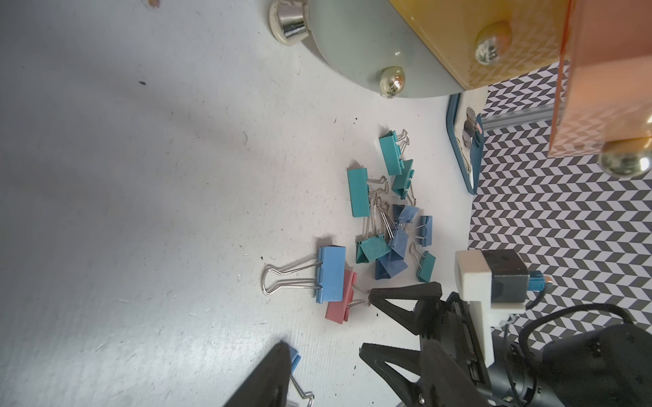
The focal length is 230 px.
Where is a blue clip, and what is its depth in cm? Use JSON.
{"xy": [331, 256], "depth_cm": 22.3}
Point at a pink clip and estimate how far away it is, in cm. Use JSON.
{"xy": [338, 307], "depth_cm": 23.9}
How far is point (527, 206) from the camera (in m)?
0.708
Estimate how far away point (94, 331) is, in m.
0.113
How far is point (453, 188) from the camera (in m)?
0.575
